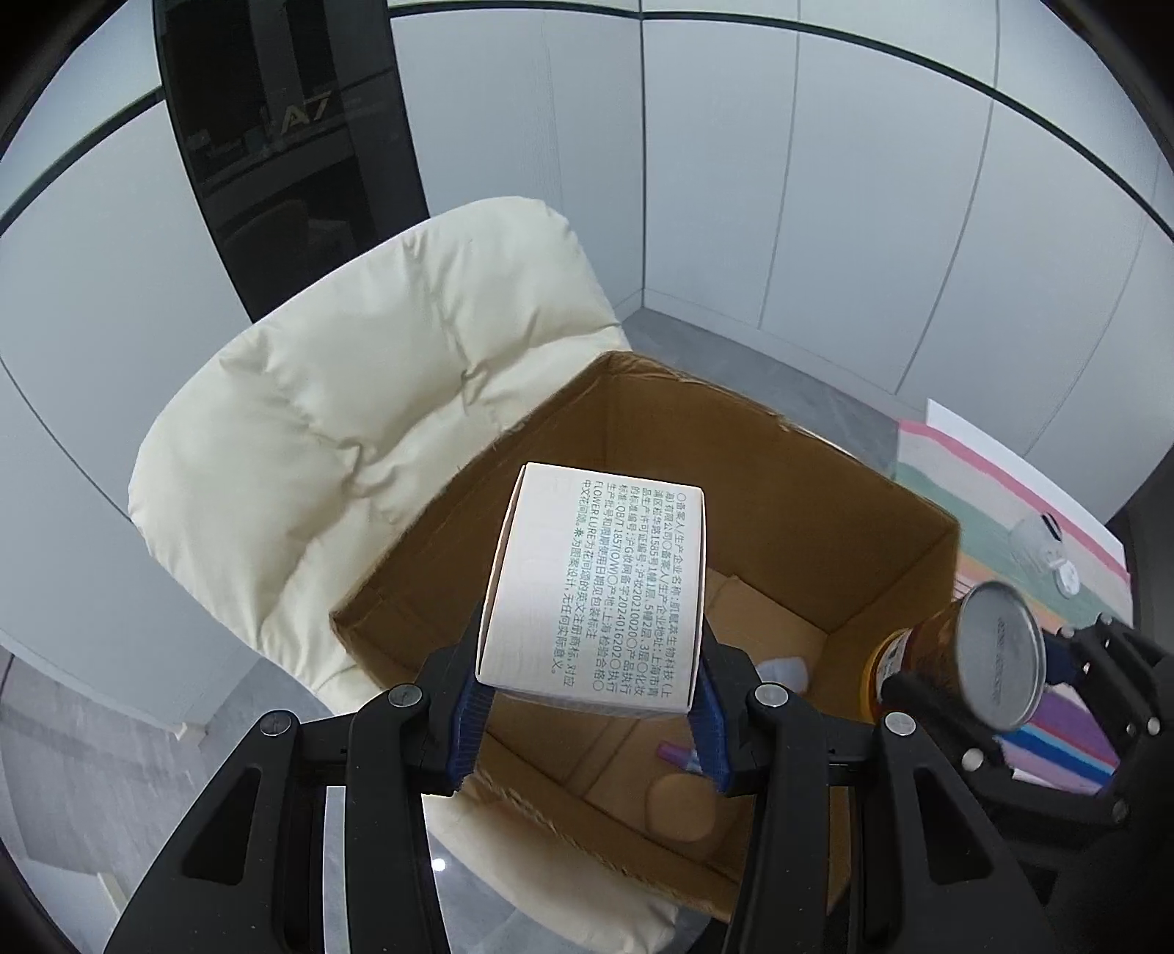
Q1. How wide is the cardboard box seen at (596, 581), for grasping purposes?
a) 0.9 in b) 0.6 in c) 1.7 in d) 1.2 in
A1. c

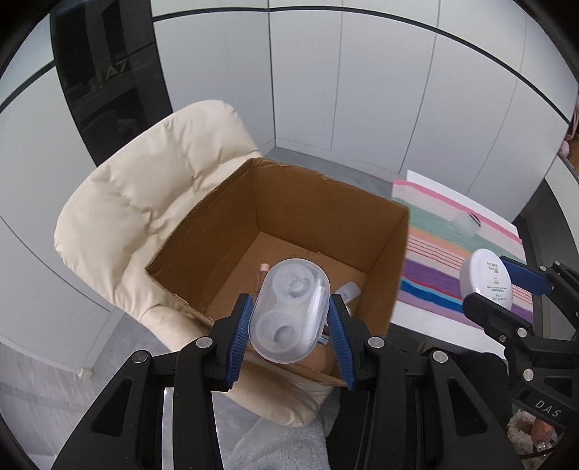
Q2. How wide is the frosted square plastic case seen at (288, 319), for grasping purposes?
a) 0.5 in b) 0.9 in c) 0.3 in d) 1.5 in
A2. d

